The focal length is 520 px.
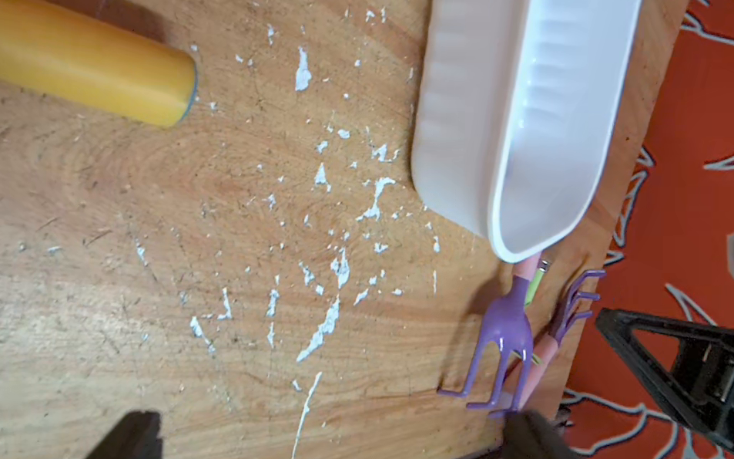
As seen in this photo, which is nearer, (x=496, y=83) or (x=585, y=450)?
(x=496, y=83)

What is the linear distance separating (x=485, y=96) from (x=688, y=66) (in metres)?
0.664

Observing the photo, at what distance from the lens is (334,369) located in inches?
12.59

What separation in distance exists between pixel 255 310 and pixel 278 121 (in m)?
0.086

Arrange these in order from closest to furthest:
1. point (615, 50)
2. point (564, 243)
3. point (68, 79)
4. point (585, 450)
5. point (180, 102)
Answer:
point (68, 79) → point (180, 102) → point (615, 50) → point (564, 243) → point (585, 450)

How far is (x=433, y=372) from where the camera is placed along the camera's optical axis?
423 millimetres

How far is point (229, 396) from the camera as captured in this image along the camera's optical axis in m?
0.257

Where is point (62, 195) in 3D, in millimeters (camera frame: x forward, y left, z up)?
(164, 101, 11)

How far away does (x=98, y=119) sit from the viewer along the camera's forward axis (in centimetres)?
16.3

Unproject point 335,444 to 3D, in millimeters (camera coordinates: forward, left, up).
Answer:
(345, 21, -121)

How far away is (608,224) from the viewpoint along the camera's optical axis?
27.28 inches

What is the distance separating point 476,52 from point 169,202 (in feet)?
0.526

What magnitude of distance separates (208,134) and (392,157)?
126mm

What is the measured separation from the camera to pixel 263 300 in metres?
0.253

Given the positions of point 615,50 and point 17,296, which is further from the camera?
point 615,50

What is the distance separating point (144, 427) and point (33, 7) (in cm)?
10.5

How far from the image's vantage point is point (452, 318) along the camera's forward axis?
421 millimetres

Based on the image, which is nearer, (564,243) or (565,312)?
(564,243)

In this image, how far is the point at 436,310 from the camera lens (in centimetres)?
39.7

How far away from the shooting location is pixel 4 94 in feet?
0.461

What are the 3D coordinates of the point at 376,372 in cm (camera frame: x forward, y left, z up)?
(35.8, -0.5, -8.4)

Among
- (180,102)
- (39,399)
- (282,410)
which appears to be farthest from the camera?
(282,410)

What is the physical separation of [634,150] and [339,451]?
0.537m
